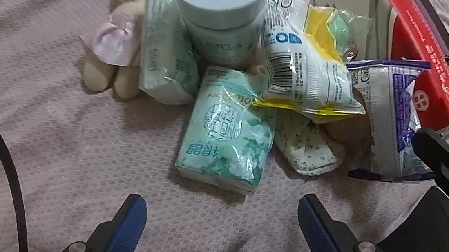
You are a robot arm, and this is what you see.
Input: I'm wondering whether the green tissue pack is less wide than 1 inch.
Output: no
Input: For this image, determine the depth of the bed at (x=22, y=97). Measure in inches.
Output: approximately 5.8 inches
